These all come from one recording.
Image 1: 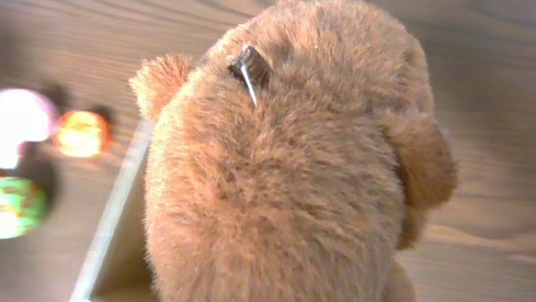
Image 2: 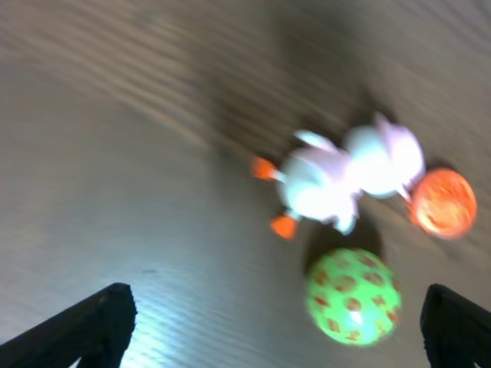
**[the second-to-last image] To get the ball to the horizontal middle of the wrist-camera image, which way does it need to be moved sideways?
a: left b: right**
b

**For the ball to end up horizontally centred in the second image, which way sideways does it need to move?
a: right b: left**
b

